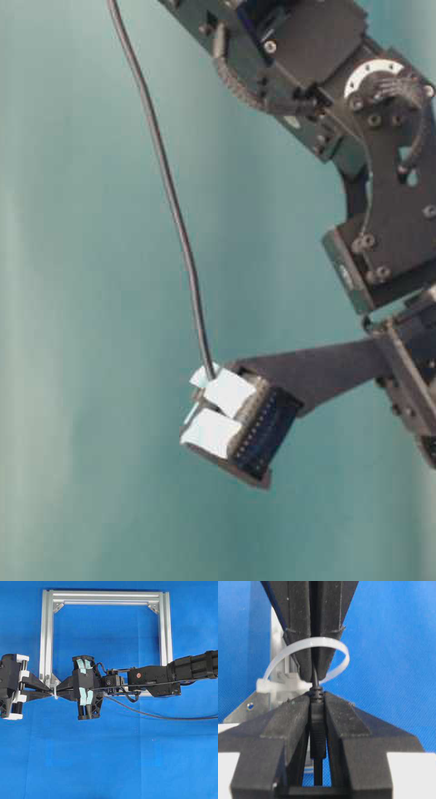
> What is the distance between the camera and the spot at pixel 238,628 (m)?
0.247 meters.
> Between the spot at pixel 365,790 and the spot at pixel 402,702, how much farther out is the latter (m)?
0.166 meters.
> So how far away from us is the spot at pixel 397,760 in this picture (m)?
0.068 meters.
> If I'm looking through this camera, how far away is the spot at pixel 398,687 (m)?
0.232 meters.
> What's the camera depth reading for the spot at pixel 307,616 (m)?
0.144 meters.
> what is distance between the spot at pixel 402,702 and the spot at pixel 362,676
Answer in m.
0.037 meters.
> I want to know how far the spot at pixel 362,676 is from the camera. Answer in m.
0.234 meters.
